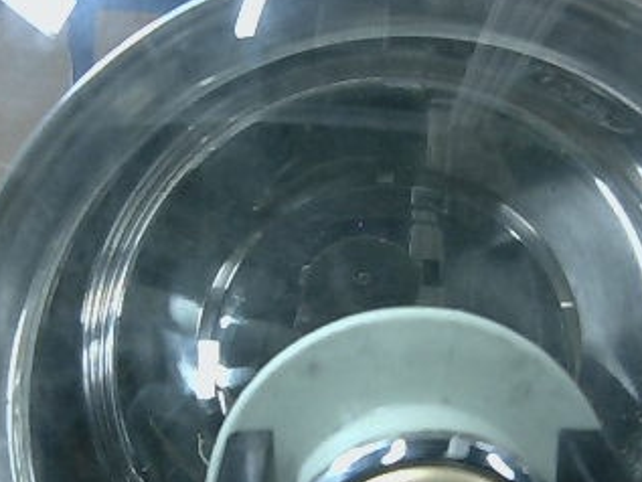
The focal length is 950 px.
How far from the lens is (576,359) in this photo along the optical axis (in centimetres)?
21.6

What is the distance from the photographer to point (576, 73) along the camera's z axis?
0.634ft

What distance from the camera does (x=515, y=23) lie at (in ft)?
0.627

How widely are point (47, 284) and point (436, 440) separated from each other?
0.101 m

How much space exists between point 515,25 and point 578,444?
0.088m

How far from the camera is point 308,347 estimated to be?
15.7cm

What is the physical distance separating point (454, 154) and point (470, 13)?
0.031m

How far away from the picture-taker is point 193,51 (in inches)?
7.61

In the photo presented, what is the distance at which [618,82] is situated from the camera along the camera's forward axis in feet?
0.631

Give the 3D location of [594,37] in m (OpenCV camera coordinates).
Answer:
(0.055, -0.041, 0.190)

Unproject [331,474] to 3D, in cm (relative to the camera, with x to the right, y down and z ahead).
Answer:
(0.1, 3.4, 13.7)

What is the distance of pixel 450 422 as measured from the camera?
0.148m

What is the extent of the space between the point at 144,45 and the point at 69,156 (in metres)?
0.027

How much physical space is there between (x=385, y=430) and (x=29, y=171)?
95 mm

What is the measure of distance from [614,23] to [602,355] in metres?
0.074

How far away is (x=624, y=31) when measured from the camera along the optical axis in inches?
7.43

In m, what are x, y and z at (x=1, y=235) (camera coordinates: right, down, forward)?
(-0.066, -0.001, 0.197)

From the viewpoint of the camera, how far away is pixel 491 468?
134mm
